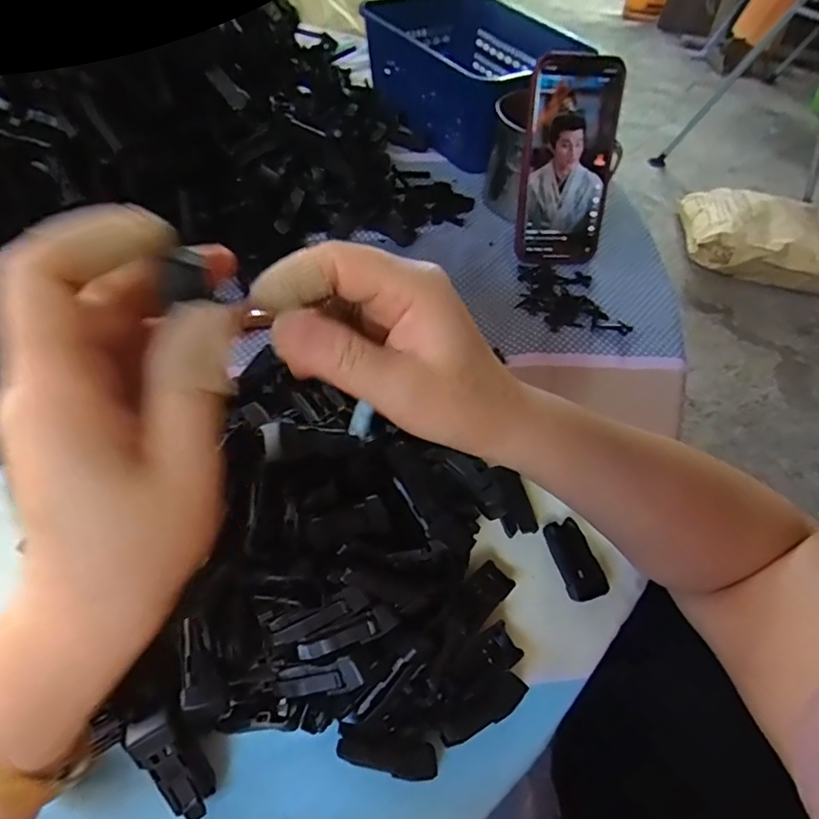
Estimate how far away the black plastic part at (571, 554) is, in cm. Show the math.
Edges: (553, 521), (588, 601)
True size parallel to the image plane ≈ 5.1 cm
Size in pixels = √((588 - 553)² + (601 - 521)²) = 87 px
Focal length ≈ 530 px
Distance from the camera = focal length · true size / size in pixels = 530 · 5.1 / 87 = 31.1 cm
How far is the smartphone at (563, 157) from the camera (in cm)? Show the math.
Edges: (582, 52), (558, 263)
True size parallel to the image plane ≈ 18.0 cm
Size in pixels = √((582 - 558)² + (263 - 52)²) = 212 px
Distance from the camera = focal length · true size / size in pixels = 530 · 18.0 / 212 = 45.0 cm
